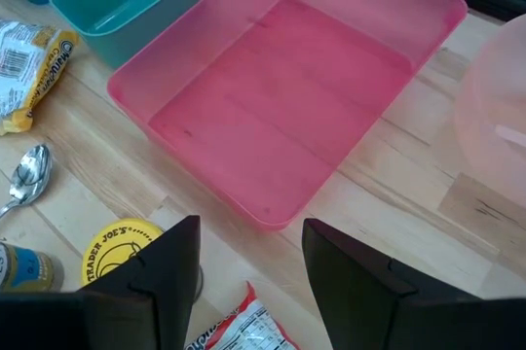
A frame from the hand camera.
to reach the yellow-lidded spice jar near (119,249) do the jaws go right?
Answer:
no
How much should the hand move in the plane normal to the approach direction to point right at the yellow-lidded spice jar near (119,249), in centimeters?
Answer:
left 6.4 cm, down 3.5 cm
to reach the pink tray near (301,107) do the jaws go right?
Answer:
yes
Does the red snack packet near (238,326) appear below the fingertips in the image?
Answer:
yes
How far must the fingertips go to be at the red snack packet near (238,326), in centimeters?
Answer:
13.5 cm
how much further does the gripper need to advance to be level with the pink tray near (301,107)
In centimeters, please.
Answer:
21.7 cm
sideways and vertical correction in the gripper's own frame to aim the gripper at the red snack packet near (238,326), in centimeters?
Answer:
left 0.1 cm, down 11.5 cm
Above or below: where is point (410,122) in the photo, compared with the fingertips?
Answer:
above
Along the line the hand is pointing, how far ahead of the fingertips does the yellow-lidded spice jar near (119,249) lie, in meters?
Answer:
0.041 m
